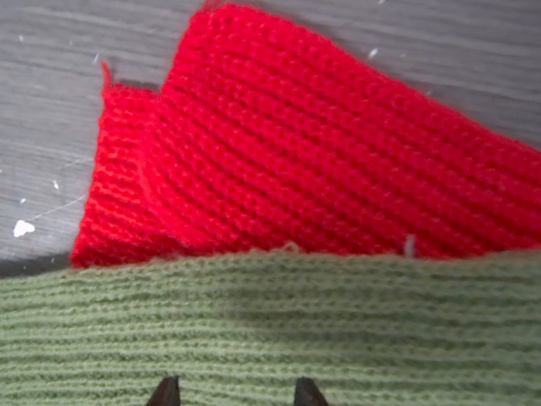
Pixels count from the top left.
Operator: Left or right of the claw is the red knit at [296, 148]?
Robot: Right
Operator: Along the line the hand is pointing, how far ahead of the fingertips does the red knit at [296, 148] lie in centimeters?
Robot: 5.7 cm
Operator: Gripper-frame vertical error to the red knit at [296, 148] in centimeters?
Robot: Up: 5.3 cm
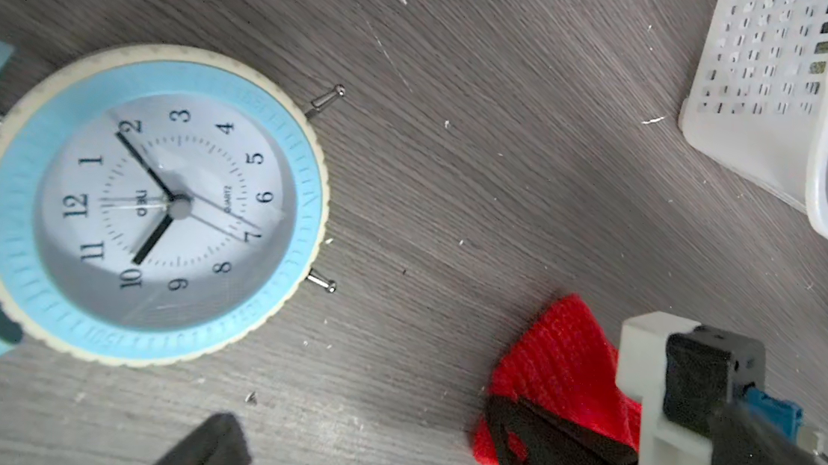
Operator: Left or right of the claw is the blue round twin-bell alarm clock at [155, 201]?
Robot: Left
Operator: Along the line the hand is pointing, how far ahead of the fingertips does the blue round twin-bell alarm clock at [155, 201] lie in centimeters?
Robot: 5.6 cm
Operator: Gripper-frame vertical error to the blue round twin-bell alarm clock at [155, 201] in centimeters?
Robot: Up: 1.7 cm
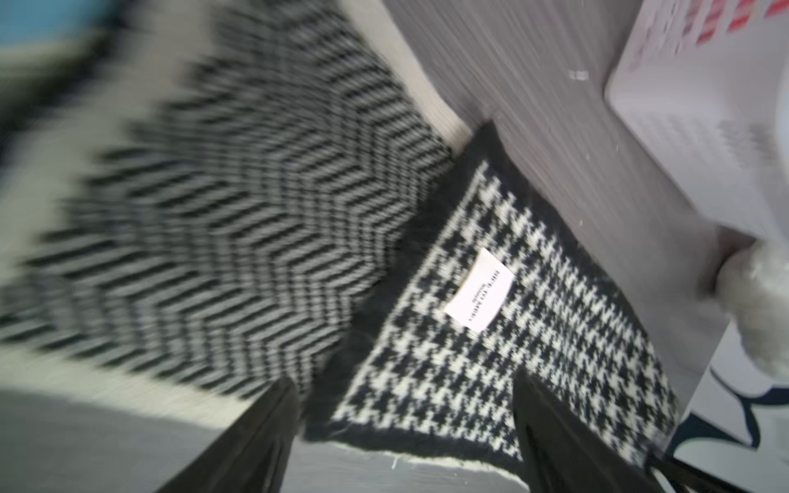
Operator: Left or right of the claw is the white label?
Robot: Right
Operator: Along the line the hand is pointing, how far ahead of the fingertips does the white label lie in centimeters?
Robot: 9.3 cm
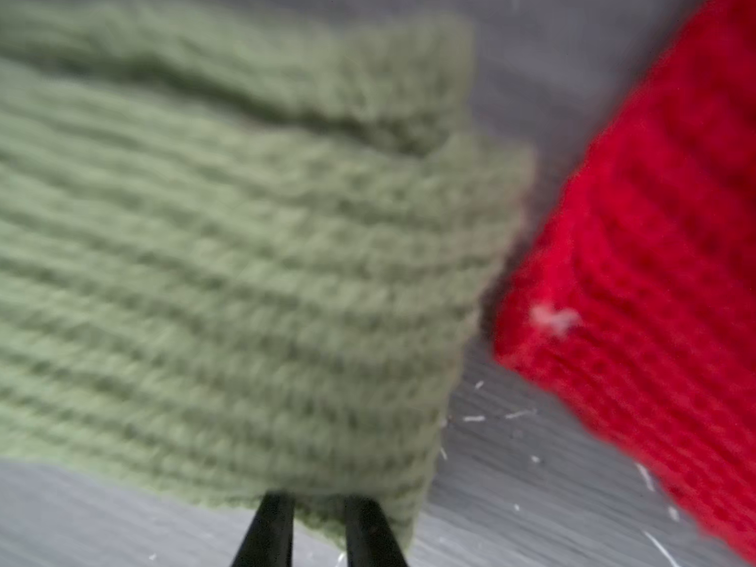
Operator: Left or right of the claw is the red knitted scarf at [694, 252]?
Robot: Right
